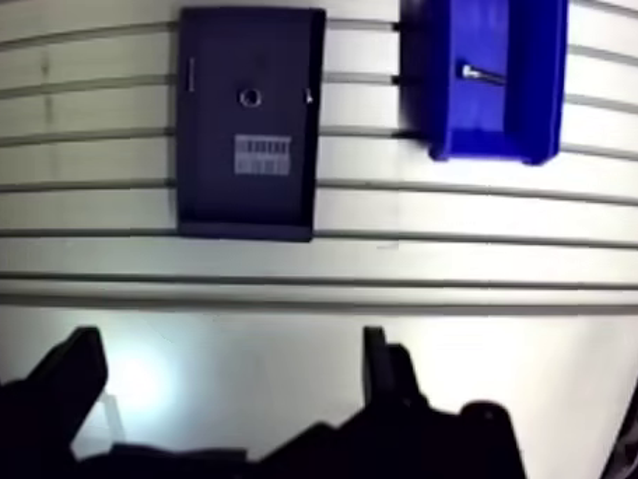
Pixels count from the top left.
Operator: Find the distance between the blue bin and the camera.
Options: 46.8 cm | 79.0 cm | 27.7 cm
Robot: 46.8 cm
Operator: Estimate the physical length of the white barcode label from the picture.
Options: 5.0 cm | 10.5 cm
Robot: 5.0 cm
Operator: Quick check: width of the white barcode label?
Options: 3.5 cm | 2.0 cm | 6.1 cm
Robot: 3.5 cm
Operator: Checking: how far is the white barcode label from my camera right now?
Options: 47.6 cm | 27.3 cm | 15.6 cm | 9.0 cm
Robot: 47.6 cm
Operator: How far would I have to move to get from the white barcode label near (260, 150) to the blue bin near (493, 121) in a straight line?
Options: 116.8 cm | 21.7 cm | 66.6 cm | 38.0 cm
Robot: 21.7 cm
